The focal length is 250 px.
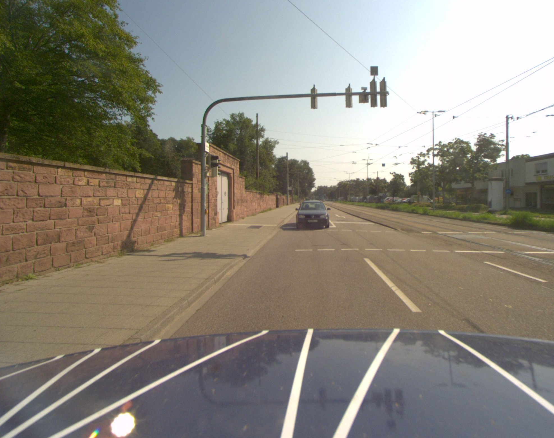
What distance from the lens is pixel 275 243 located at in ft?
31.9

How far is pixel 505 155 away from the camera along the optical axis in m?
29.7

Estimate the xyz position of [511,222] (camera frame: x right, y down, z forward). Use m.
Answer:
(13.07, 0.25, 12.55)

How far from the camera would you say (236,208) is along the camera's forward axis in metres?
16.2

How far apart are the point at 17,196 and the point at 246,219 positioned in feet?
45.0

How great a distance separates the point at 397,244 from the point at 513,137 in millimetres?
27974

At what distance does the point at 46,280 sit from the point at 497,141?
41425mm

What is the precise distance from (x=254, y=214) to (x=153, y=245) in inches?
522

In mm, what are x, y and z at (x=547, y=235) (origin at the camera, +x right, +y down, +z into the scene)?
(12549, 808, 10246)

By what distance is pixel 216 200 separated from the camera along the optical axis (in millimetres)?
13129

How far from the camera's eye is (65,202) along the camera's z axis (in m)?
5.56

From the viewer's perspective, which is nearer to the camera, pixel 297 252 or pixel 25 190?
pixel 25 190

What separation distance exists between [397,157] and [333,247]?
902 inches

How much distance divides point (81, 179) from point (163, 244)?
3.44 m

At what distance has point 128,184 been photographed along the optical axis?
7.24 m

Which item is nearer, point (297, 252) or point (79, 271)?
point (79, 271)

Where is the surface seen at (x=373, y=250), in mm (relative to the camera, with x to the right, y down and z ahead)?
(3069, 994, 7772)

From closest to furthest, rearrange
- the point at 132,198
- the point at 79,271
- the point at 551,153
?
the point at 79,271 → the point at 132,198 → the point at 551,153

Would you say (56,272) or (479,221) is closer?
(56,272)

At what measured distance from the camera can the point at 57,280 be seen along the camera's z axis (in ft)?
17.9

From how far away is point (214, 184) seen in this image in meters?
12.7

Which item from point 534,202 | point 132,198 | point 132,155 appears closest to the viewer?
point 132,198

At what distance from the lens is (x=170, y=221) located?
9.20 metres
